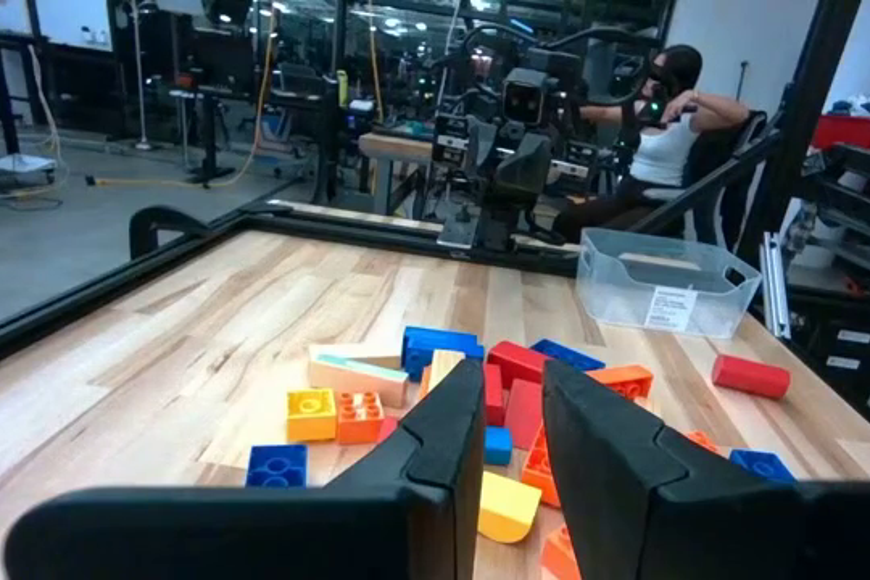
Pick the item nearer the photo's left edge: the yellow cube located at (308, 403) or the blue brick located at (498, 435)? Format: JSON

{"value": "the yellow cube"}

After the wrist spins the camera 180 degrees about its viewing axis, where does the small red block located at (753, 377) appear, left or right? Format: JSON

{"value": "left"}

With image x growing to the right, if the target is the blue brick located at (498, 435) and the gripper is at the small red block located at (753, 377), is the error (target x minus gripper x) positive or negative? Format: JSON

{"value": "negative"}

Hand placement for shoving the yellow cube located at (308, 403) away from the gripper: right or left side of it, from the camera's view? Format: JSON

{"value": "right"}

